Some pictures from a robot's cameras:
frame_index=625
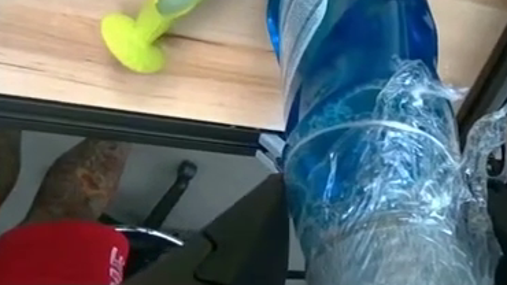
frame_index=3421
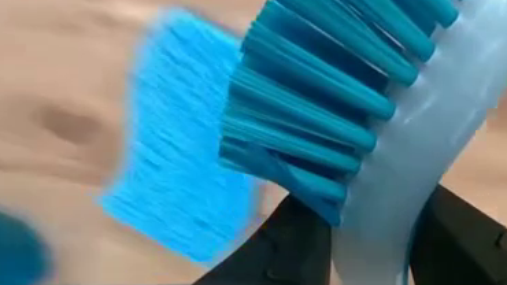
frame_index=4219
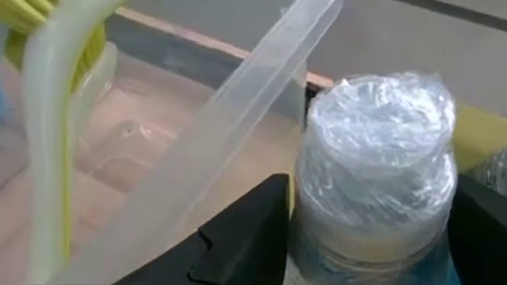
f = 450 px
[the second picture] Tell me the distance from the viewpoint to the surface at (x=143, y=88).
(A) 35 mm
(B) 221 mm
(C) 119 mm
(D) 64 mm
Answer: (B) 221 mm
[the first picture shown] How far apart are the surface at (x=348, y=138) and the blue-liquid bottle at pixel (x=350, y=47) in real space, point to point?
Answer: 27 mm
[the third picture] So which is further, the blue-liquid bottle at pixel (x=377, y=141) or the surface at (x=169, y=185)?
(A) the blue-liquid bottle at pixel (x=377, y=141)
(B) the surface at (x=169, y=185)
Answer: (B) the surface at (x=169, y=185)
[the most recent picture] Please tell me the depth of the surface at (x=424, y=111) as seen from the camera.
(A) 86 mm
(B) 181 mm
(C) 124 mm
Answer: (A) 86 mm
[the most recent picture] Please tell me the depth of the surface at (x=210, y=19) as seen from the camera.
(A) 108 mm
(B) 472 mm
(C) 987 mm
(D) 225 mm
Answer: (D) 225 mm
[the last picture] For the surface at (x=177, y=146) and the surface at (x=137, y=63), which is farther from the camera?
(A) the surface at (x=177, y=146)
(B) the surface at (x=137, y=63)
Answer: (B) the surface at (x=137, y=63)
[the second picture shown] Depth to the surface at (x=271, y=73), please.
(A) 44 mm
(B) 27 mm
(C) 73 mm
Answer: (C) 73 mm
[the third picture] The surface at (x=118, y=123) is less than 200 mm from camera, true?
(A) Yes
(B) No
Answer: (B) No
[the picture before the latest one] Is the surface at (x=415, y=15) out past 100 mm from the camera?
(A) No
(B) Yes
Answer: (A) No
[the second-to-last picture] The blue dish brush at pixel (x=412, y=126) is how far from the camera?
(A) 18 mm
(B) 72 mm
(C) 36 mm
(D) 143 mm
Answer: (B) 72 mm
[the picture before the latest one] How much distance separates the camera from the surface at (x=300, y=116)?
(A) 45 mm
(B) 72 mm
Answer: (B) 72 mm
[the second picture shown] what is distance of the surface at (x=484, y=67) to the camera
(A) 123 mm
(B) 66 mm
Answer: (B) 66 mm
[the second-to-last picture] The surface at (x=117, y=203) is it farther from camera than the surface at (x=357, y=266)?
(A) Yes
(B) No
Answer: (A) Yes
